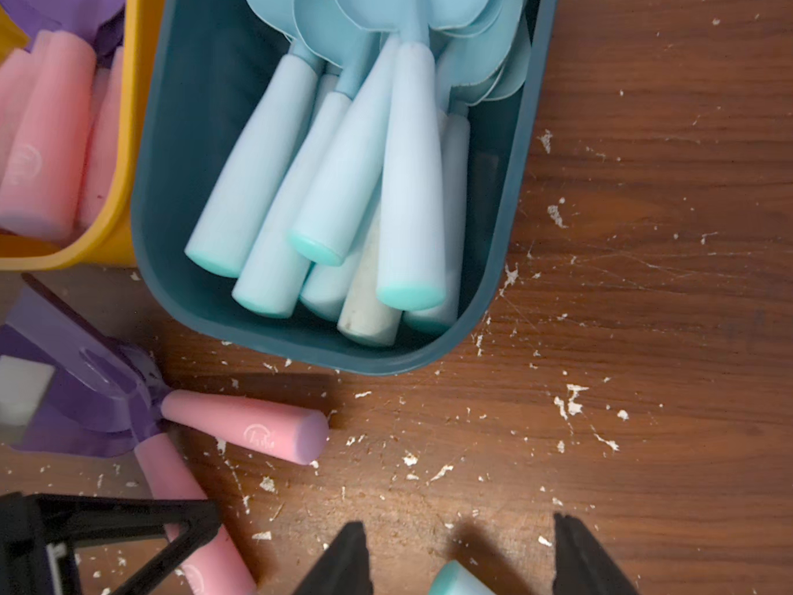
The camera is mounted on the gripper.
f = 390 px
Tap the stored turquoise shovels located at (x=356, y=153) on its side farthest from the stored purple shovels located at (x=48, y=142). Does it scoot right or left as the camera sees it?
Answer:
left
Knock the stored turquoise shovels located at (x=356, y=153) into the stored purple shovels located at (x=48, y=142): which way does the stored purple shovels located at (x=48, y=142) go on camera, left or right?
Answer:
left
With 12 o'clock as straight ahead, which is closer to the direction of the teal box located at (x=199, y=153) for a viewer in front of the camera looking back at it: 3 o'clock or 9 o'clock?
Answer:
3 o'clock
